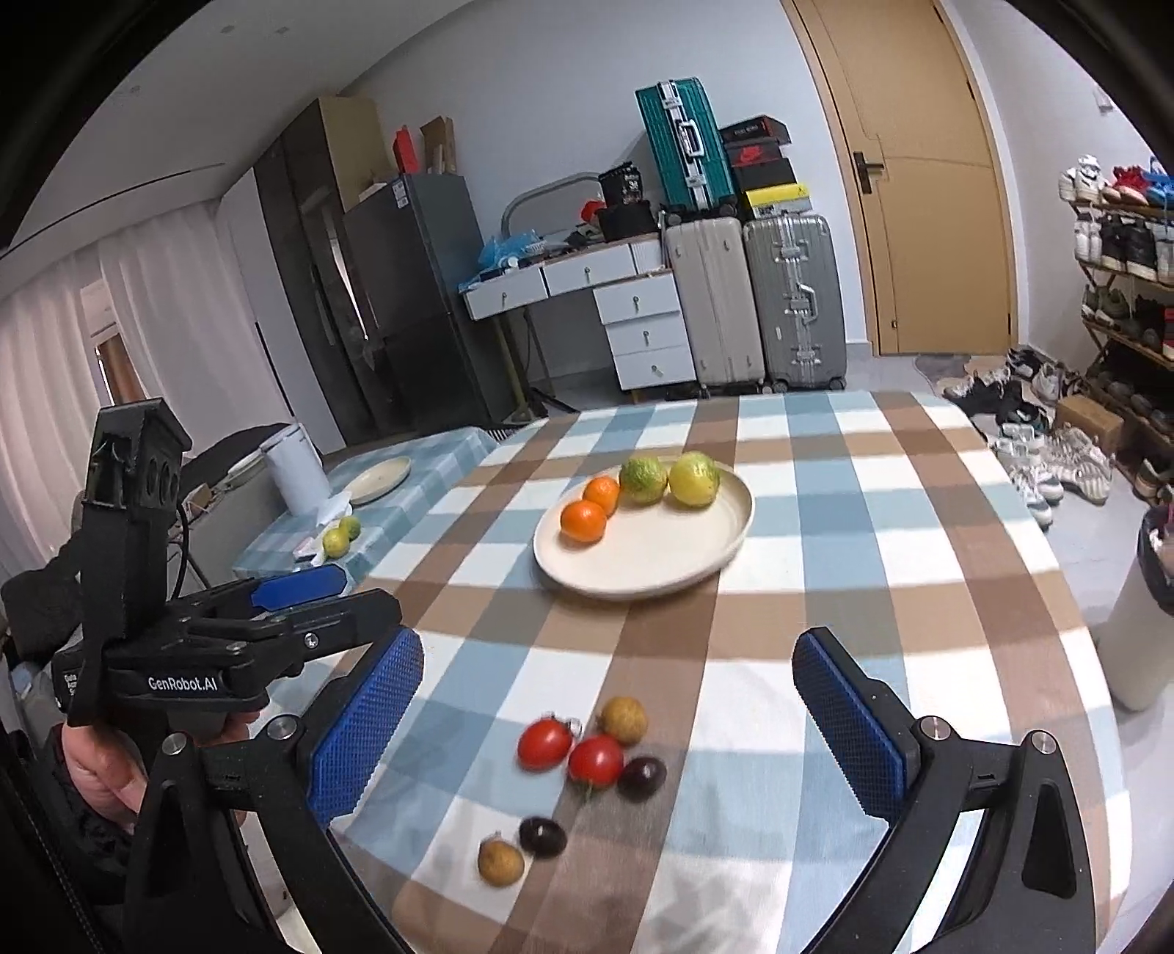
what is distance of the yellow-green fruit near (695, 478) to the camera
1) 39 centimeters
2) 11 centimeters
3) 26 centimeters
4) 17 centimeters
1

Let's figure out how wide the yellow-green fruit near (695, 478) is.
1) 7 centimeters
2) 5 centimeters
2

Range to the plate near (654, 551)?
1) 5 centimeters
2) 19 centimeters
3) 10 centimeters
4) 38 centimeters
4

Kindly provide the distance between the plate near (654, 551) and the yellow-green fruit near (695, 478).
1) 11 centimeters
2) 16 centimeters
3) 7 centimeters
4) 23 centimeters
3

